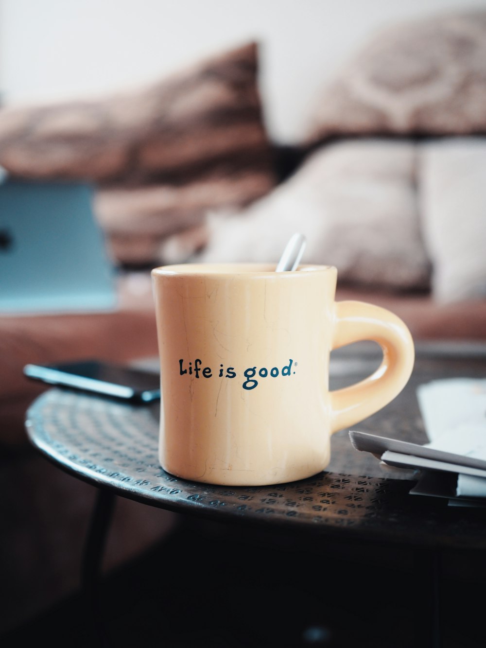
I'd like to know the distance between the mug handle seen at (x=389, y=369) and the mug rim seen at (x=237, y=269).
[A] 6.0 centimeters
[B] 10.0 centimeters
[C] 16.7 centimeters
B
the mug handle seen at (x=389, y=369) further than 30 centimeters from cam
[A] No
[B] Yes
B
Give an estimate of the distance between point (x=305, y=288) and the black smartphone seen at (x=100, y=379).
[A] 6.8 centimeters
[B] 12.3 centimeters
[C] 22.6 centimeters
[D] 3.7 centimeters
C
